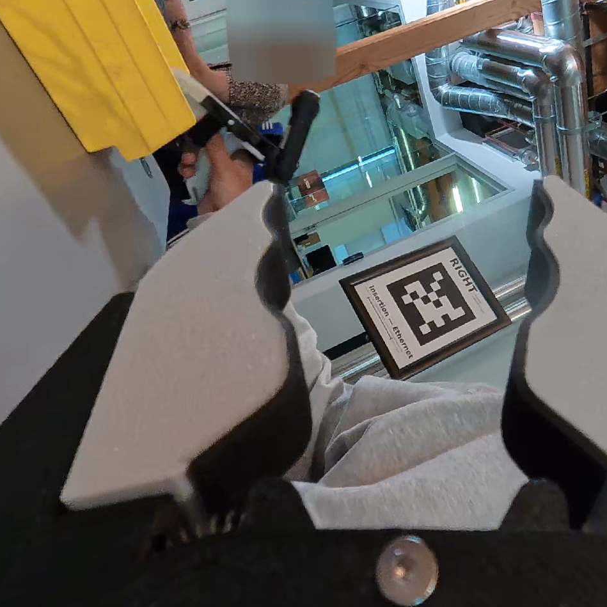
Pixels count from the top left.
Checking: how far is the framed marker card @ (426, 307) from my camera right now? 1.098m.
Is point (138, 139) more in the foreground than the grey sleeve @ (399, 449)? No.
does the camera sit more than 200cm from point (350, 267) Yes.
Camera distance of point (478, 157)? 4.067m.
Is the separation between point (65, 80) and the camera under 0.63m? Yes.
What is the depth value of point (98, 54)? 0.448m.
